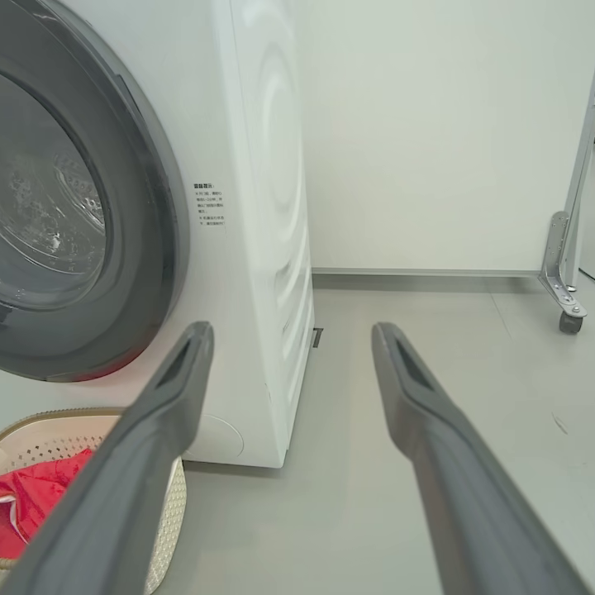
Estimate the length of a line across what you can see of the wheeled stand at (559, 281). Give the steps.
True size ≈ 29.3 cm
Endpoints: (550, 224), (569, 333)
Size in pixels = √((569 − 550)² + (333 − 224)²) = 111 px
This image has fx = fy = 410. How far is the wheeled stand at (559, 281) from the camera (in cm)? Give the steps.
Distance = focal length × true size / size in pixels = 410 × 29.3 / 111 = 108.2 cm
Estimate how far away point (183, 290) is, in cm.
53.2
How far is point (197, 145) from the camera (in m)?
0.44
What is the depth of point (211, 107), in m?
0.42
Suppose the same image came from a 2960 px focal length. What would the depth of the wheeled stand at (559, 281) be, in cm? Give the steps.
Distance = focal length × true size / size in pixels = 2960 × 29.3 / 111 = 781.3 cm
